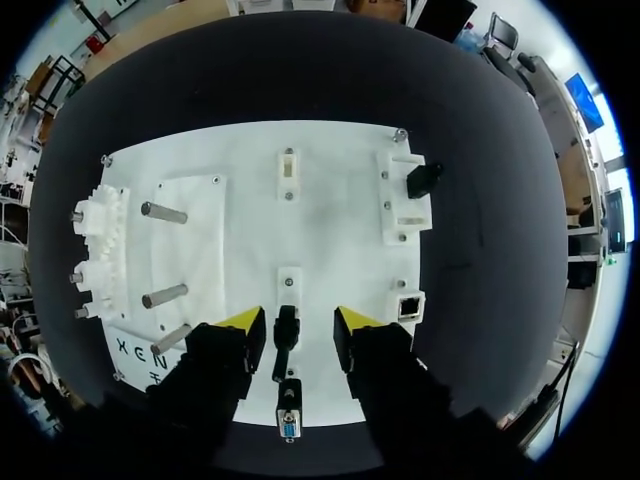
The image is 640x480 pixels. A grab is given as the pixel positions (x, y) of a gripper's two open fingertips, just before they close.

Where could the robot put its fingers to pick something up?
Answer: [[263, 173], [316, 175]]

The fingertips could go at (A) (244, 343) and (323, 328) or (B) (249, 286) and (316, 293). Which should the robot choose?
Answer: A

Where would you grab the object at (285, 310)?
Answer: [[251, 331], [316, 332]]

